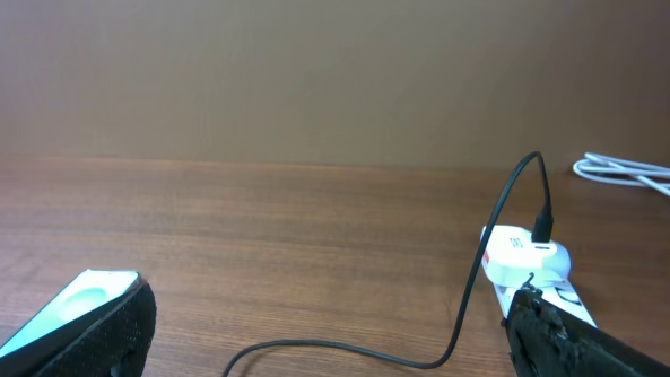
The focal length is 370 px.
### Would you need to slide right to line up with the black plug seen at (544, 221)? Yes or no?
Yes

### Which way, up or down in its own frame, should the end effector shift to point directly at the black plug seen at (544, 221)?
Down.

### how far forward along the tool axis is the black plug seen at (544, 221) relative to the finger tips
Approx. 21.0 cm.

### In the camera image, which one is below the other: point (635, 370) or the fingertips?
Point (635, 370).

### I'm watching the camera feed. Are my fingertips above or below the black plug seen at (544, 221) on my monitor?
Below.

